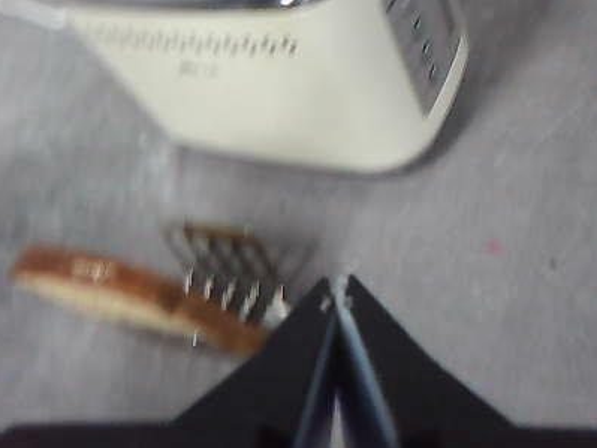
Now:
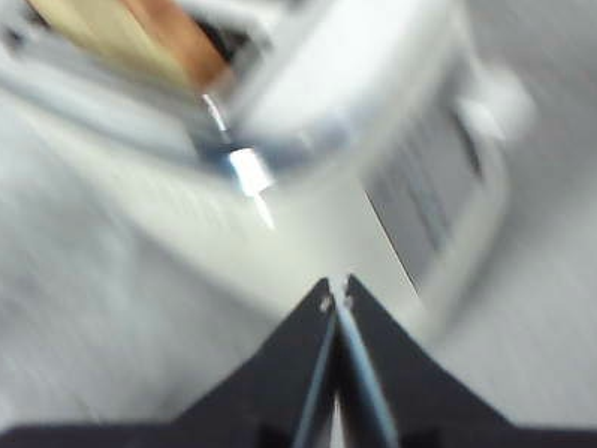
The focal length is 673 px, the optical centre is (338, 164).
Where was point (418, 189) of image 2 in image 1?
[415, 19]
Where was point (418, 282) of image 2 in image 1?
[422, 104]
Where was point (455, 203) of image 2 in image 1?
[440, 42]
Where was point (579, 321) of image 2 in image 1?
[543, 128]
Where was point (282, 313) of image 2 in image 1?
[313, 176]
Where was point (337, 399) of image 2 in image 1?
on the gripper
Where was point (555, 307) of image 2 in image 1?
[524, 123]
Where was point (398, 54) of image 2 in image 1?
out of view
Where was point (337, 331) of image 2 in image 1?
on the gripper
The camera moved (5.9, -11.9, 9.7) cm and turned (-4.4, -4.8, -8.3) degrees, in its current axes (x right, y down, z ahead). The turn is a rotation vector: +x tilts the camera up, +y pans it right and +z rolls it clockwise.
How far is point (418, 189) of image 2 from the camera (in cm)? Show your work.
Same point in image 1: (415, 19)
Lens distortion: small
Corrected for the turn = (415, 19) rotated by (4.4, 4.8, 8.3) degrees = (499, -21)
Shift in y = -21 - 189 = -210 px
Pixels from centre = -21 - 164 = -185 px
Depth = (focal length · move down - pixels from centre · move ahead) / shift = (673 · (-11.9) - (-185) · 9.7) / (-210) = (-8008.7 - (-1794.5)) / (-210) = -6214.2 / (-210) = 29.6 cm
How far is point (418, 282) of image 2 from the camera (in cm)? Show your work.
Same point in image 1: (422, 104)
Lens distortion: small
Corrected for the turn = (422, 104) rotated by (4.4, 4.8, 8.3) degrees = (493, 68)
Shift in y = 68 - 282 = -214 px
Pixels from centre = 68 - 164 = -96 px
Depth = (focal length · move down - pixels from centre · move ahead) / shift = (673 · (-11.9) - (-96) · 9.7) / (-214) = (-8008.7 - (-931.2)) / (-214) = -7077.5 / (-214) = 33.1 cm
